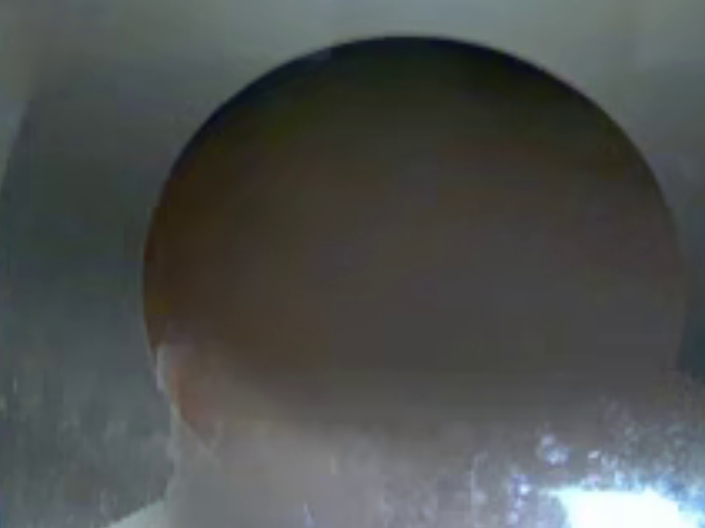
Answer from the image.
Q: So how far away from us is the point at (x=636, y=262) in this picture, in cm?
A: about 9cm
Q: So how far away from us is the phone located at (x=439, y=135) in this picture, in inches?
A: about 3in
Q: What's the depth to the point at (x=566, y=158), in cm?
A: about 9cm
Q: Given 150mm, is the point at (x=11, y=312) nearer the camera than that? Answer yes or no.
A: yes
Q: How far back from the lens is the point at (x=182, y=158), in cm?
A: about 9cm
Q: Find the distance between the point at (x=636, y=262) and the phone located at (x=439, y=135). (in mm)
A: about 20mm
